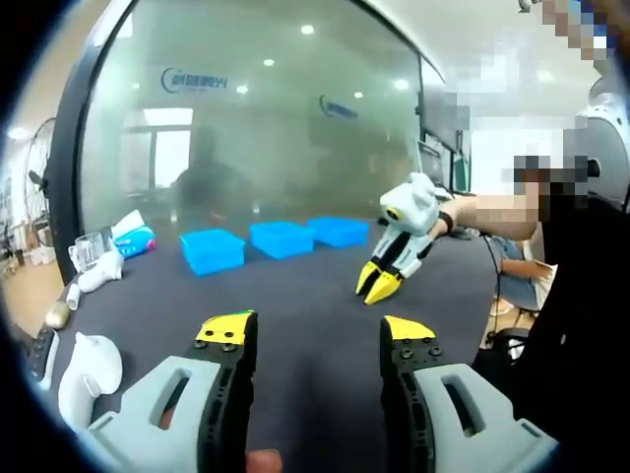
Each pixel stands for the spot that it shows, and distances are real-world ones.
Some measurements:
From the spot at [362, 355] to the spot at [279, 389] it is 9.5 cm.
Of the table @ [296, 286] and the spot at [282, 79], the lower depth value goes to the table @ [296, 286].
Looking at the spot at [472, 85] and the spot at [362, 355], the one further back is the spot at [472, 85].
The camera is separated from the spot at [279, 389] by 14.3 cm.
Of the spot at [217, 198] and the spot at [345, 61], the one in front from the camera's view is the spot at [217, 198].
